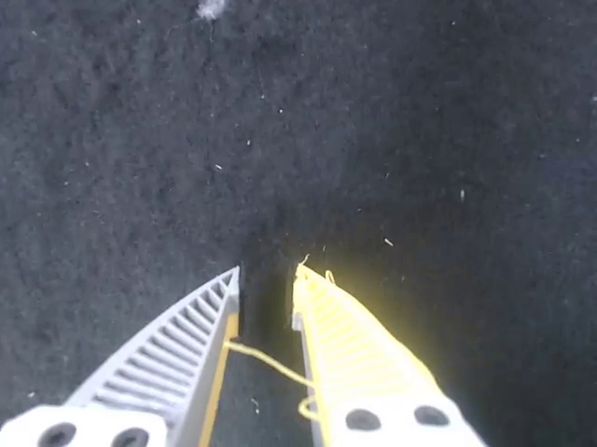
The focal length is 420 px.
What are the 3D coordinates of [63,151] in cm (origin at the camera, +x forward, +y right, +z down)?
(13.2, -7.0, -2.1)

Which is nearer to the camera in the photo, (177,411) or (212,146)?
(177,411)

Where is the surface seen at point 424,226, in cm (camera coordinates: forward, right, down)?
(12.9, 4.1, 0.3)

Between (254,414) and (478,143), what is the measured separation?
10.7 cm

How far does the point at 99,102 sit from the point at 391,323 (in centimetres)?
11.3

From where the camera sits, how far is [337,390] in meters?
0.081

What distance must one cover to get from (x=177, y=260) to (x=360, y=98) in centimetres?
7.5

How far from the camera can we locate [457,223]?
12.9 cm

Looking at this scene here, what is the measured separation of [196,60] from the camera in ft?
0.434

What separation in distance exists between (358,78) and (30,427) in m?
0.118

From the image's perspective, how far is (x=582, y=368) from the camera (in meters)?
0.126

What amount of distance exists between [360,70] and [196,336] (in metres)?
0.092

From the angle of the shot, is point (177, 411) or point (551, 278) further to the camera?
point (551, 278)

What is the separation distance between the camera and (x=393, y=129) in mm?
131

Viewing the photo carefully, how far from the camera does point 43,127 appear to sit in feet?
0.433

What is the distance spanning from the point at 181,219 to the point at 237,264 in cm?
2.2

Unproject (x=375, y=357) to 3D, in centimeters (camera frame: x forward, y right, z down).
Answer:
(8.9, 1.8, 2.9)

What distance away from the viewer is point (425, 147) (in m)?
0.130

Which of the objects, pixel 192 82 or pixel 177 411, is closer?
pixel 177 411

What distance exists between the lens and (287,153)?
13.1 centimetres

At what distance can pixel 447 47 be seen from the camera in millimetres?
131
